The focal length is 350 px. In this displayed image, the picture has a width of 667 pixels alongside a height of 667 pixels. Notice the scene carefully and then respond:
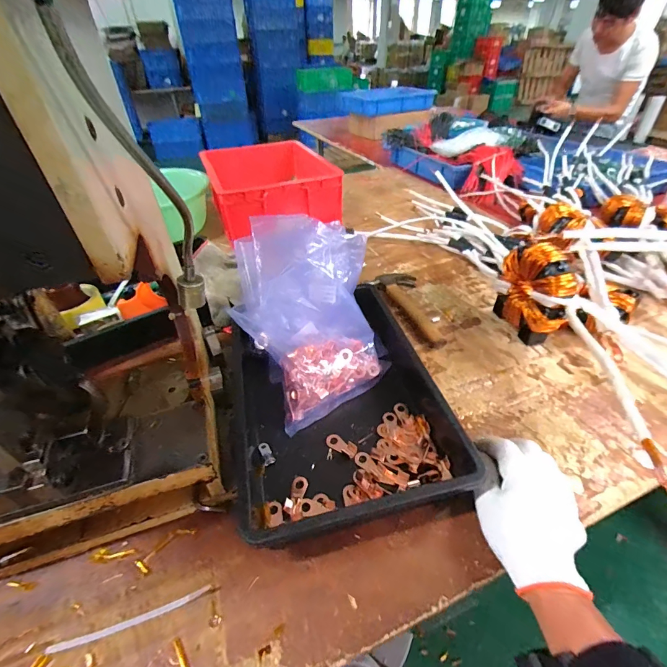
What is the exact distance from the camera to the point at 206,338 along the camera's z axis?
0.511 meters

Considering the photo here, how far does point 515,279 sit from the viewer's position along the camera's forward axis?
1.879ft

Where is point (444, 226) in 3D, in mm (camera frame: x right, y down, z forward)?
(274, -263, 864)

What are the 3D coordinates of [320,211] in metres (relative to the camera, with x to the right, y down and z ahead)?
(-0.033, -0.302, 0.871)

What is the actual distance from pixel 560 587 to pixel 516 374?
297 mm

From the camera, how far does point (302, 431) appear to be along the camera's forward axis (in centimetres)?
46.8

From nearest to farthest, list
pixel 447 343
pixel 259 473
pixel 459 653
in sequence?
pixel 259 473 < pixel 447 343 < pixel 459 653

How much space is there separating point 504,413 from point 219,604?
1.303ft

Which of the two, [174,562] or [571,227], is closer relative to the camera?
[174,562]

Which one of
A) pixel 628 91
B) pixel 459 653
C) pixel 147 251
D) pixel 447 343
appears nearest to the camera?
pixel 147 251

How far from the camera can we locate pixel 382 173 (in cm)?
126.1

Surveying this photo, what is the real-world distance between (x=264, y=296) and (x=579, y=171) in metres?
1.009

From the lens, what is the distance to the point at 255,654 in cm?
30.1

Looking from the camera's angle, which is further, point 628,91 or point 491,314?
point 628,91

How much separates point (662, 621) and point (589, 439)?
882 millimetres

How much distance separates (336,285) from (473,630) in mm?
933

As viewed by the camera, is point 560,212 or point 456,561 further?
point 560,212

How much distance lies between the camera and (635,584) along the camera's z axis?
936 mm

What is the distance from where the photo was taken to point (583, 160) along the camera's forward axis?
39.42 inches

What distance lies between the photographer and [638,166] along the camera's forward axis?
0.988m

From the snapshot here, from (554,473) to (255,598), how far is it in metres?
0.326

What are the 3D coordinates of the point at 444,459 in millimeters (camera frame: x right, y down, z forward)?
(132, 150, 417)

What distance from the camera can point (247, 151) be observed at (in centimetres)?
106.1
